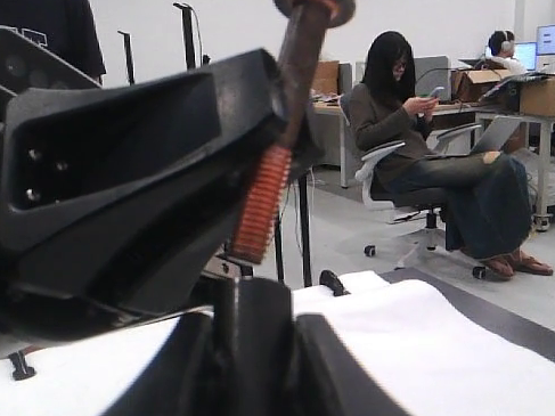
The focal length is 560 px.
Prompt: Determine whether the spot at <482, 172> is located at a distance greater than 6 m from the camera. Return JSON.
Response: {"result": false}

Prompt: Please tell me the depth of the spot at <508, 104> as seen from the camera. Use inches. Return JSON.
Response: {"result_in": 138.2}

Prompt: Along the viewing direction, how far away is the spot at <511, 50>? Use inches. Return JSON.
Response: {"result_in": 218.4}

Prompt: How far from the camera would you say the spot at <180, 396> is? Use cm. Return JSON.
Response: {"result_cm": 8.3}

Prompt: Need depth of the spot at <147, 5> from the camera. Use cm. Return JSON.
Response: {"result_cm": 421.6}

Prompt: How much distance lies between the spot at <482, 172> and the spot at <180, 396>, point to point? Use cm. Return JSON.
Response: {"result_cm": 269.8}

